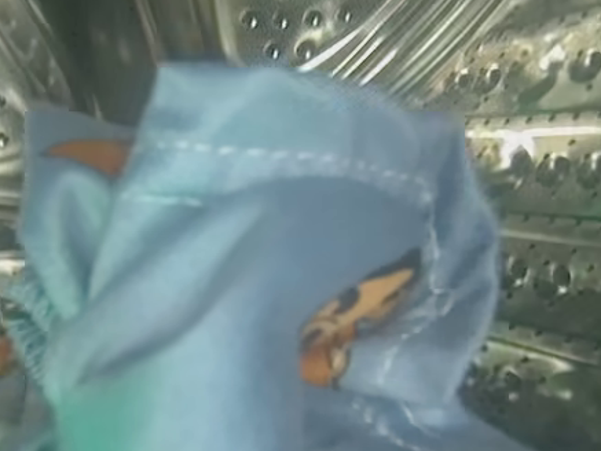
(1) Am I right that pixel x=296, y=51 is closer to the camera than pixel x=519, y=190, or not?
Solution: no
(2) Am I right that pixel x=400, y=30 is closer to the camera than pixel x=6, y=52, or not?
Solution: no
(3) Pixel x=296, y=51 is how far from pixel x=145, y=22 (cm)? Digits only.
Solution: 8.9
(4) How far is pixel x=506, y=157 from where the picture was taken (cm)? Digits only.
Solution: 30.7
